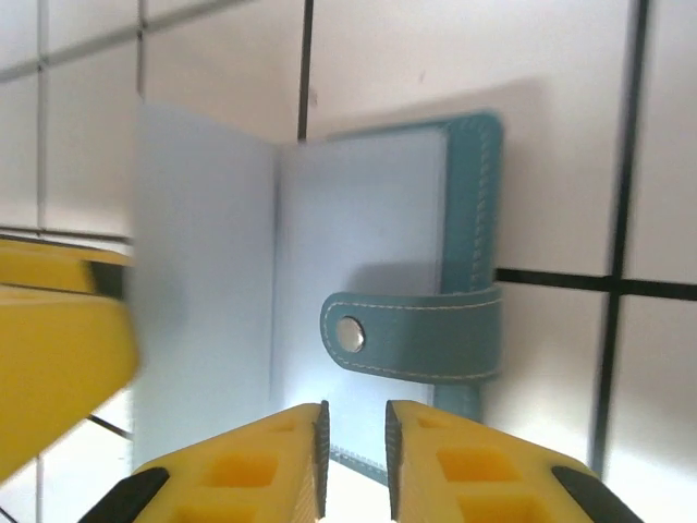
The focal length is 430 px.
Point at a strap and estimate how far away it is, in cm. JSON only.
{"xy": [441, 338], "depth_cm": 10.2}
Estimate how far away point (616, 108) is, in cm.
10.3
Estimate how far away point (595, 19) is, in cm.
10.5
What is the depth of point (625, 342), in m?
0.104
